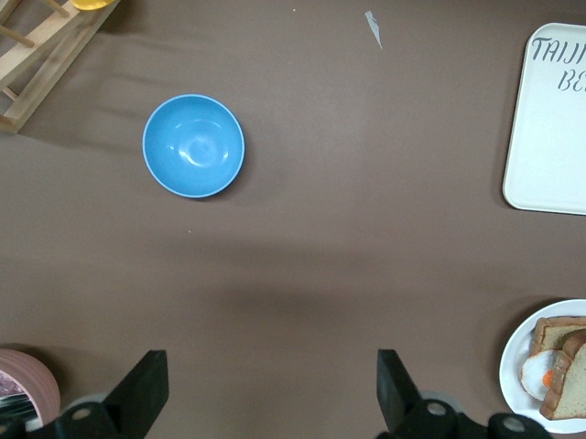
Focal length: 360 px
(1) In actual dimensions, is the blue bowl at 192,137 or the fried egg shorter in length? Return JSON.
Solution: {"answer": "fried egg"}
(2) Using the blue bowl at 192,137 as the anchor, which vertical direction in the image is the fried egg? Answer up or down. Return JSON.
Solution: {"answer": "down"}
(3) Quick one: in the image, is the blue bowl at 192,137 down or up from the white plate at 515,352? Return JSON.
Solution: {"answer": "up"}
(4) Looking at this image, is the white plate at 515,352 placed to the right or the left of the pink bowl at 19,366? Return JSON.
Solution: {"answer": "right"}
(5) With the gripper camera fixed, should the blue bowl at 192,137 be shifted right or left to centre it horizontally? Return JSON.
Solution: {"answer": "right"}
